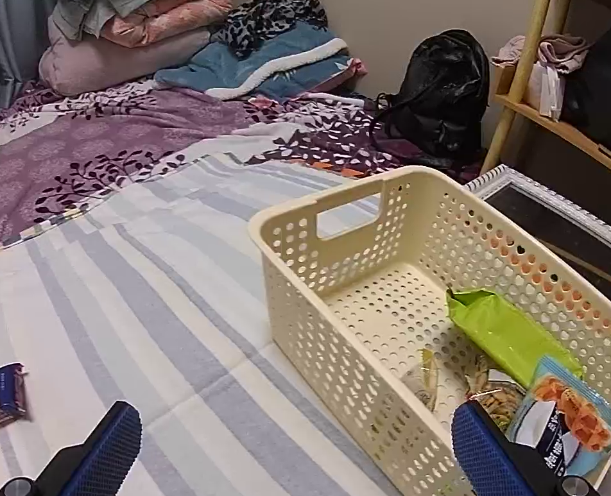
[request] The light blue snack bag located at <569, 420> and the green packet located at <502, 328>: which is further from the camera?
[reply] the green packet
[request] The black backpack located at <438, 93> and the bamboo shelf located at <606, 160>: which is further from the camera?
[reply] the black backpack
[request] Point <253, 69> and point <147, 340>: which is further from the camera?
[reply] point <253, 69>
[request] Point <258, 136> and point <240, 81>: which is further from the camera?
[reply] point <240, 81>
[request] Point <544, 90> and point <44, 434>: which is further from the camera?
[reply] point <544, 90>
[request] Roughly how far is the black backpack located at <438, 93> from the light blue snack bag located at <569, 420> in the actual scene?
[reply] 78.9 cm
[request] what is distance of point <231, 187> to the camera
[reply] 56.1 cm
